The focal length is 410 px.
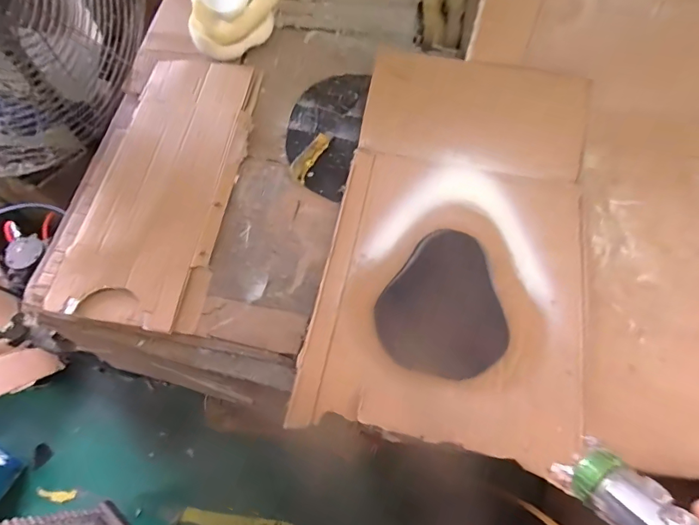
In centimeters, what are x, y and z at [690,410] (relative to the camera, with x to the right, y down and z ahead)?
(54.8, 23.8, 65.7)

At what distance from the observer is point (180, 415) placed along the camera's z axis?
4.647ft

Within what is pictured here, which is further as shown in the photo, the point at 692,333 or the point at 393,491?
the point at 393,491

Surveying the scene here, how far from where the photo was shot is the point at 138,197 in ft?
2.644

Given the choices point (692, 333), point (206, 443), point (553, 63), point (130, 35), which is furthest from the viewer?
point (206, 443)

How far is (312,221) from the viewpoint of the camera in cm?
79.9

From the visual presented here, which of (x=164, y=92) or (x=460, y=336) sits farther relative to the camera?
(x=164, y=92)

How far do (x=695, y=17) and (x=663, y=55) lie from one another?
0.259 feet

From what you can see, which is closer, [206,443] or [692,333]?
[692,333]

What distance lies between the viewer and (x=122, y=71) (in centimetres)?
101.4

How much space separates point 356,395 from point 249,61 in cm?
81.3

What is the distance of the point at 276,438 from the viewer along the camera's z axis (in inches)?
54.42

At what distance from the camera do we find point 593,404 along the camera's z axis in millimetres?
669

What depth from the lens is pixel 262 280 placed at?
0.762 metres

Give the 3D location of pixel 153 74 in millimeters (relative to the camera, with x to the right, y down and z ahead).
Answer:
(-457, -438, 952)

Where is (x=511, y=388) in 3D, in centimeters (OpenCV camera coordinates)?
(27.0, 20.9, 68.0)

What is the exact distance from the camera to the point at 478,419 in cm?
66.6

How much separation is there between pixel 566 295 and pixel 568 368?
13.3cm

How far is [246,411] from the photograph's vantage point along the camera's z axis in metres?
1.409

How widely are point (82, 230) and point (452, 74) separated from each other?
31.29 inches

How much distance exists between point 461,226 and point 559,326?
24.5 centimetres

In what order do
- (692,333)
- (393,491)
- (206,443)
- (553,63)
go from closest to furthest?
1. (692,333)
2. (553,63)
3. (393,491)
4. (206,443)

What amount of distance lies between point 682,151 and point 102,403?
74.14 inches
